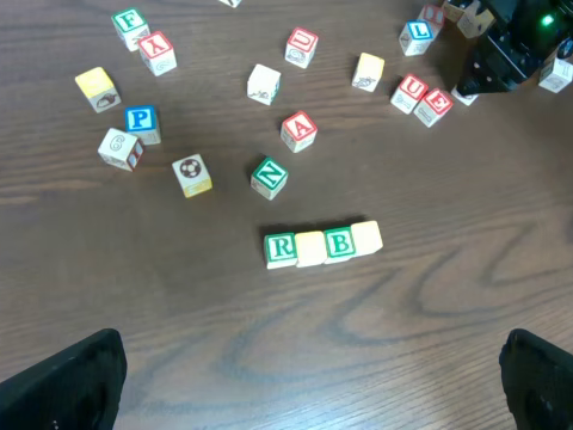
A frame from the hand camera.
If the pale yellow-faced cube @ (310,240) slid steadily leftward across the picture while the plain block @ (191,172) stayed put, would their side-to-side gap shrink at first? Format: JSON
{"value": "yes"}

If a horizontal line swept down the image from its top edge, which would it touch first, the pale yellow-faced cube @ (310,240) or the plain block @ (191,172)? Format: JSON
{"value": "the plain block"}

If you walked around to the far side and faced the camera, would the plain block @ (191,172) be on your right or left relative to the pale yellow-faced cube @ (310,240)? Format: JSON
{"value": "right"}

